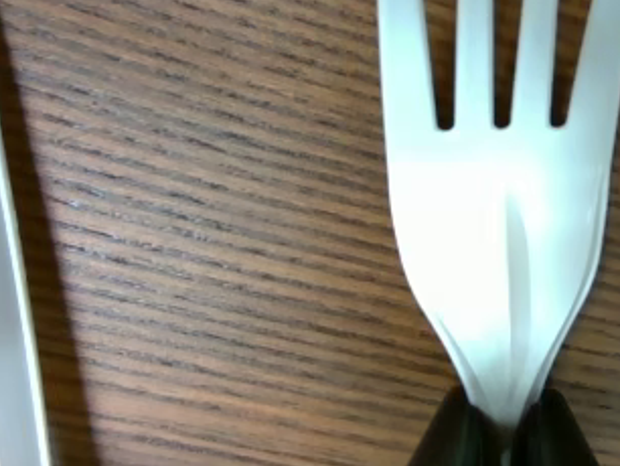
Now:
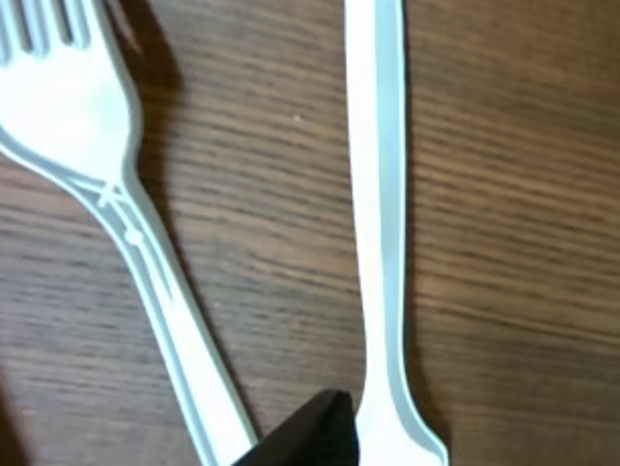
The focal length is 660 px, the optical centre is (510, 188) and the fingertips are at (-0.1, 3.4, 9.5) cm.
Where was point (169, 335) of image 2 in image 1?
out of view
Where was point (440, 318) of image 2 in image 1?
[139, 448]
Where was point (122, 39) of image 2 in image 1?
out of view
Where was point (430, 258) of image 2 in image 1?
[105, 365]
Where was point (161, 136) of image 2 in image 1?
out of view
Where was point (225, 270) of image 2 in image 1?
out of view
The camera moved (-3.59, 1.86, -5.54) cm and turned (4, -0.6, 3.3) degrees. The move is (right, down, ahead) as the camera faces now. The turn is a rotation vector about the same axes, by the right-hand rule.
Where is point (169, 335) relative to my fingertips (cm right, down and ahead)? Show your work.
Match in image 1: out of view, so can't triangulate
Estimated depth ≈ 14.4 cm
Right of the camera = (x - centre x) × depth / focal length = (169 - 510) × 14.4 / 660 = -7.4 cm
Down from the camera = (y - centre y) × depth / focal length = (335 - 188) × 14.4 / 660 = 3.2 cm
From the fingertips = (right, down, depth) - fingertips = (-7.4, 3.2, 14.4) - (-0.1, 3.4, 9.5) = (-7.3, -0.2, 4.9) cm
Between the fingers? no
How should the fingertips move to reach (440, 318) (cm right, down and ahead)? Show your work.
Match in image 1: (139, 448)
Lens distortion: small
Corrected for the turn = (139, 448) rotated by (-4, 0.6, -3.3) degrees = (154, 523)
Disparity in x = 154 - 440 = -286 px
Pixels from centre = 154 - 510 = -356 px
Depth = (focal length × move right - pixels from centre × move ahead) / disparity = (660 × (-3.59) - (-356) × (-5.54)) / (-286) = (-2369.4 - 1972.24) / (-286) = -4341.64 / (-286) = 15.2 cm
Right of the camera = (x - centre x) × depth / focal length = (440 - 510) × 15.2 / 660 = -1.6 cm
Down from the camera = (y - centre y) × depth / focal length = (318 - 188) × 15.2 / 660 = 3.0 cm
From the fingertips = (right, down, depth) - fingertips = (-1.6, 3.0, 15.2) - (-0.1, 3.4, 9.5) = (-1.5, -0.4, 5.7) cm
Between the fingers? no
